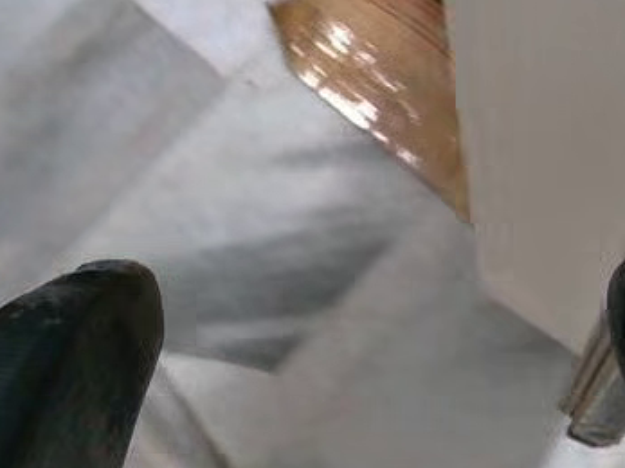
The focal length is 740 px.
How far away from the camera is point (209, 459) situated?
776 millimetres

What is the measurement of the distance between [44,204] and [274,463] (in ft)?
1.491

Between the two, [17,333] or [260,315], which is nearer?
[17,333]

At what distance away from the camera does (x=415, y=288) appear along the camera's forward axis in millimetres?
790

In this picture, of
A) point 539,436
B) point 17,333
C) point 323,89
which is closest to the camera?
point 17,333

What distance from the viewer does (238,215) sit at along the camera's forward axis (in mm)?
878

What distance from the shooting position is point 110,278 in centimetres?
8.9

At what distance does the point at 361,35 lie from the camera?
36.17 inches

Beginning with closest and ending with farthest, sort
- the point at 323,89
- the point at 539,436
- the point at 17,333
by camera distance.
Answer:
the point at 17,333
the point at 539,436
the point at 323,89

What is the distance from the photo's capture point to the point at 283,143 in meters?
0.897

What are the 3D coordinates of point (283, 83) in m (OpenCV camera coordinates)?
(-0.036, -0.188, 0.928)

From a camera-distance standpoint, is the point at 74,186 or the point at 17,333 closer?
the point at 17,333

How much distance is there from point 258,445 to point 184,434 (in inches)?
3.37

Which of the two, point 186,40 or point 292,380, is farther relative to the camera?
point 186,40

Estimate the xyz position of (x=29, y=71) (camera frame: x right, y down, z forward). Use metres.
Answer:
(-0.394, -0.227, 1.049)

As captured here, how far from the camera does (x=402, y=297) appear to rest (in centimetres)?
79.0

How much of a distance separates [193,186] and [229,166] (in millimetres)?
50

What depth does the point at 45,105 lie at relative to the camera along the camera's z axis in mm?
1017

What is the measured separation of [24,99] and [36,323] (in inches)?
41.01

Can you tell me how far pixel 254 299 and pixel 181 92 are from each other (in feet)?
1.008

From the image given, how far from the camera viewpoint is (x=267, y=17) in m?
0.974

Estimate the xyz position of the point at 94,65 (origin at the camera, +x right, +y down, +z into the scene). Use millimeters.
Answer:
(-296, -229, 1021)

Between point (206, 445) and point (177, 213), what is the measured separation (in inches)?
11.05
